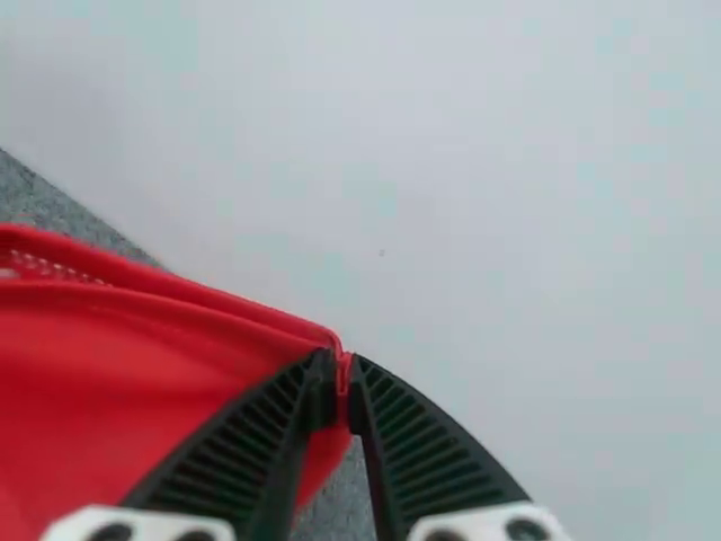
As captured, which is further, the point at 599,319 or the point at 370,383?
the point at 599,319

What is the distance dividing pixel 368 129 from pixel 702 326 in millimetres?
222

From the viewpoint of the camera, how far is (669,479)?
0.968ft

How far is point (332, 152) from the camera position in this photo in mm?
297

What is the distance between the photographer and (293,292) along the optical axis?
300 millimetres

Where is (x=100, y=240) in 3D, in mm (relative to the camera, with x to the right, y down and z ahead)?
(-160, -18, 302)

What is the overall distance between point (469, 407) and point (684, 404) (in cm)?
12.3

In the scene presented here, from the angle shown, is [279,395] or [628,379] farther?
[628,379]

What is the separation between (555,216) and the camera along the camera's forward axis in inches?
11.50

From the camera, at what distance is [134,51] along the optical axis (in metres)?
0.303

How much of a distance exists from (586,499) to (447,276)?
0.153m

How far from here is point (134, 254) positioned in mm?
302

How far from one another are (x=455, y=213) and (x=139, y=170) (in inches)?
7.46

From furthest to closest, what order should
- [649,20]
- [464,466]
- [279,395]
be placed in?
[649,20], [279,395], [464,466]

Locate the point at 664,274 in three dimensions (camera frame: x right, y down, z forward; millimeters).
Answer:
(167, 2, 291)

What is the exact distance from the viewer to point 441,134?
0.962 ft

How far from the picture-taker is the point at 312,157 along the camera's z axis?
298 millimetres

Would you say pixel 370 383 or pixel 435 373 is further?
pixel 435 373

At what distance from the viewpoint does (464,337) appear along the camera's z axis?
297mm

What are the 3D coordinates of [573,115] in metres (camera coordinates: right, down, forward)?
(0.115, -0.088, 0.289)

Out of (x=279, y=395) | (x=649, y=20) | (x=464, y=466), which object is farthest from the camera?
(x=649, y=20)

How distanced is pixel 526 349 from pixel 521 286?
0.037 metres

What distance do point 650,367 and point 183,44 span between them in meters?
0.330
